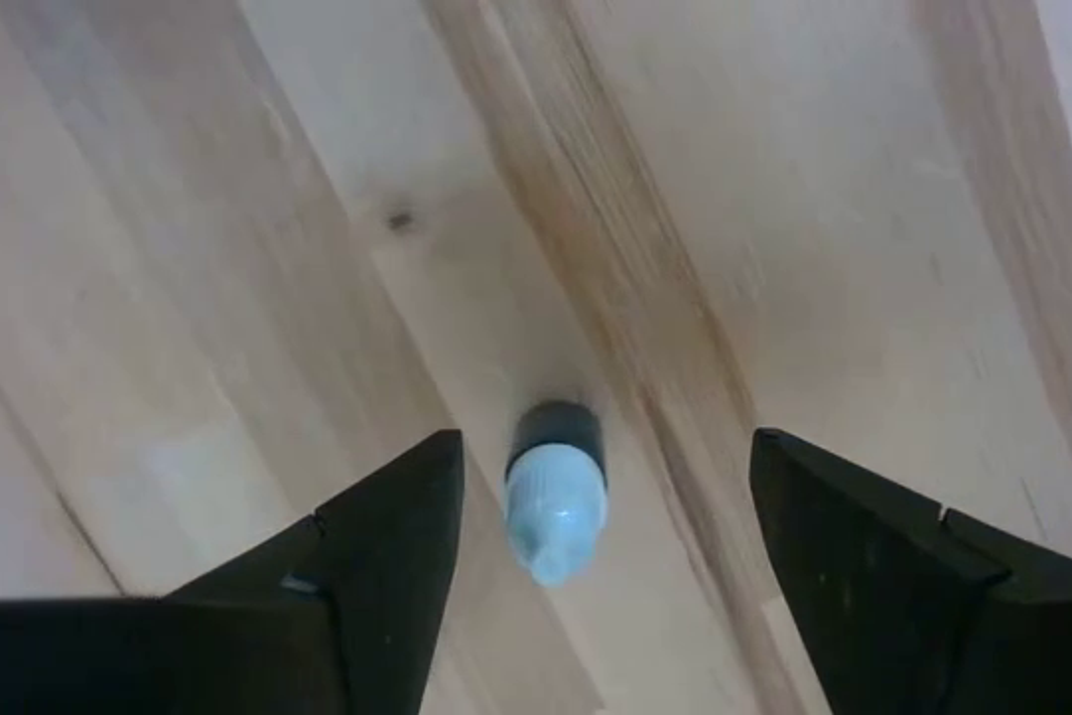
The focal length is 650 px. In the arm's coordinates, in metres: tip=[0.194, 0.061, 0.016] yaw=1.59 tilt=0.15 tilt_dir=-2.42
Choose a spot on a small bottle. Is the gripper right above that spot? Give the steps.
Small bottle: at (554, 493)
Spot straight below the gripper: (623, 411)
Error right in the image ≈ -0.010 m
Error up in the image ≈ -0.001 m
Image right, in the arm's axes = (cos(yaw), sin(yaw)) = (cos(1.59), sin(1.59)) = (-0.019, 1.000)
Image up, in the arm's axes = (-sin(yaw), cos(yaw)) = (-1.000, -0.019)
Move = error right × image right + error up × image up = -0.010 × (-0.019, 1.000) + (-0.001) × (-1.000, -0.019) = (0.001, -0.010) m
New position = tip + move = (0.194, 0.061) + (0.001, -0.010) = (0.195, 0.051) m
Distance to move = √(0.001² + (-0.010)²) = 0.010 m
Lined up (within 0.02 m)? 0.010 < 0.02, so yes
